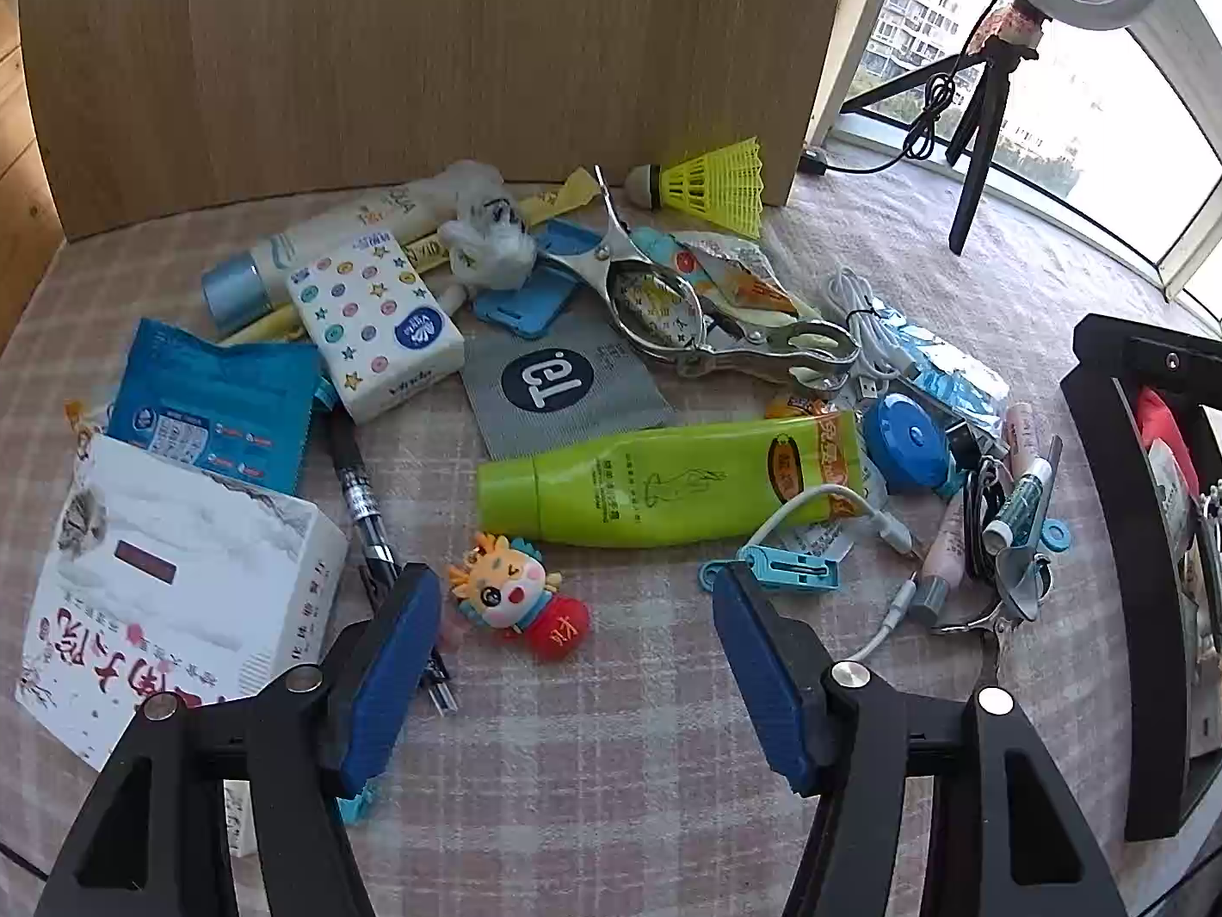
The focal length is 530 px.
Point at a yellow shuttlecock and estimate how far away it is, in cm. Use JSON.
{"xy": [707, 184], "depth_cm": 25.7}
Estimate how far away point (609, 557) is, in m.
0.187
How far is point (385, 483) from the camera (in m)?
0.192
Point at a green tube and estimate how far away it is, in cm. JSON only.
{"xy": [664, 481], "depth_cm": 18.4}
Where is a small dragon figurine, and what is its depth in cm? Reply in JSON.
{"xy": [514, 593], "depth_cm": 15.7}
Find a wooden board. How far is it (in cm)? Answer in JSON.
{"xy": [415, 21], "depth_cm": 20.5}
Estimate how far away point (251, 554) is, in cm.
13.6
